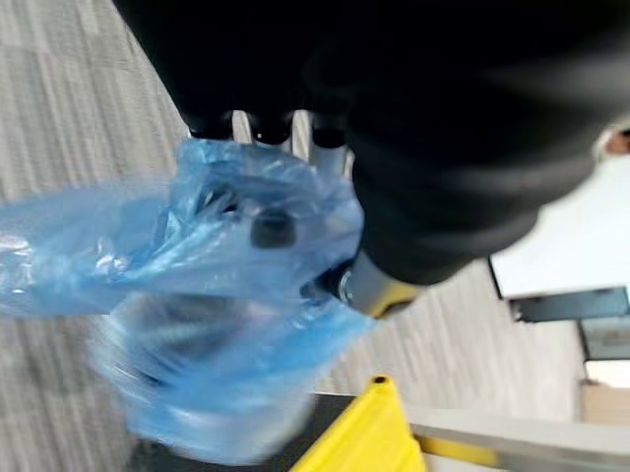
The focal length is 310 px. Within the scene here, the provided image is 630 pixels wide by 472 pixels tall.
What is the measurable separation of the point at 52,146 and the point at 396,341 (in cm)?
111.7

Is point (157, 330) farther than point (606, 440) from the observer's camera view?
No

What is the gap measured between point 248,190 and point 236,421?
9.9 cm

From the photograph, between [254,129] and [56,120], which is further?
[56,120]

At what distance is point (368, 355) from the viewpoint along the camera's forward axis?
3.427ft

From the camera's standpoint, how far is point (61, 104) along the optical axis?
1.770 feet

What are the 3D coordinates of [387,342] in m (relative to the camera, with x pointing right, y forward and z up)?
(0.241, 1.134, -0.327)

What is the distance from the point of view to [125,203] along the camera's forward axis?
0.12 meters

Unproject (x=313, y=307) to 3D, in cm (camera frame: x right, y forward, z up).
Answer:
(-0.3, 11.9, -2.1)

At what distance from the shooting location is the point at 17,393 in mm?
441

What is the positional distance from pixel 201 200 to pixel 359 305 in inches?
2.70

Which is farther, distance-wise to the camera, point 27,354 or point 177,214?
point 27,354

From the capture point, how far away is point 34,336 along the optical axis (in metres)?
0.47

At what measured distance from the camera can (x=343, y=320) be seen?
0.12m

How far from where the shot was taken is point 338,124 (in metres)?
0.10

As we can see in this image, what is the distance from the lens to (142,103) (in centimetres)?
63.8

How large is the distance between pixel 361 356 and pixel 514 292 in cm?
193.1

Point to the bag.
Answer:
[197, 294]
